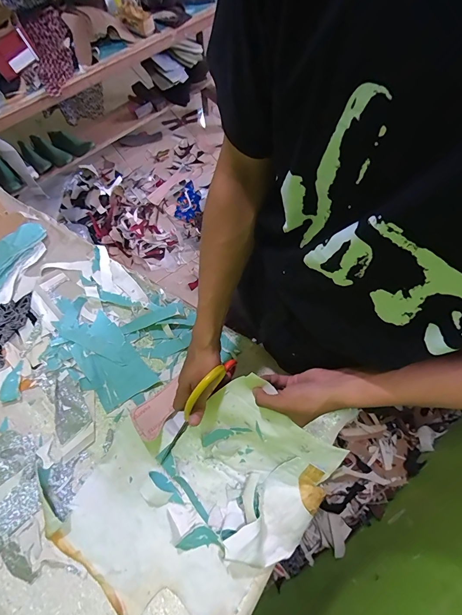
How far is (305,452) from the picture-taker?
0.481 meters

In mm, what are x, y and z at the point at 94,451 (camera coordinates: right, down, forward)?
(-245, 258, 587)

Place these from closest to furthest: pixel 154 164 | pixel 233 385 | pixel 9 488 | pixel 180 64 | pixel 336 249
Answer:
pixel 336 249 < pixel 233 385 < pixel 9 488 < pixel 180 64 < pixel 154 164

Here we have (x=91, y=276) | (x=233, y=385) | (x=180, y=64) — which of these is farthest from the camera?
(x=180, y=64)

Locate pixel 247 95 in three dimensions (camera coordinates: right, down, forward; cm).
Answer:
(1.5, -19.2, 29.6)

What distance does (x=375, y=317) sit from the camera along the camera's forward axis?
334 mm

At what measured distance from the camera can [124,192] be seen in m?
1.707

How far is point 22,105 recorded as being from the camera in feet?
3.537

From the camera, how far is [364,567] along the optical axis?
855 millimetres

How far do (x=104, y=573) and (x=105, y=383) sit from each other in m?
0.301

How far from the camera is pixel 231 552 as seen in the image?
471 mm

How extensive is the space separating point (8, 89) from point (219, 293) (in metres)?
1.175

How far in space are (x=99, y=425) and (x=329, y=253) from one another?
0.519 meters

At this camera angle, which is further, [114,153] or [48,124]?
[114,153]

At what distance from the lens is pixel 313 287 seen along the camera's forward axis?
37.4 centimetres

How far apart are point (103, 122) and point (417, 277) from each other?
1845 mm

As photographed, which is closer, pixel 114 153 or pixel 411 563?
pixel 411 563

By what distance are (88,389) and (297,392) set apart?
1.355 ft

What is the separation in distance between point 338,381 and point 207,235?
0.834ft

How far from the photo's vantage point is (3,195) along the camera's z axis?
2.536 feet

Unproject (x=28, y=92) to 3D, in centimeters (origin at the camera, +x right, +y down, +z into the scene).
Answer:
(-67.1, -71.2, 107.9)

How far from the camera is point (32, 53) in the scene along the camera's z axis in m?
1.078

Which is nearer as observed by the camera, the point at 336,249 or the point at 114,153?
the point at 336,249
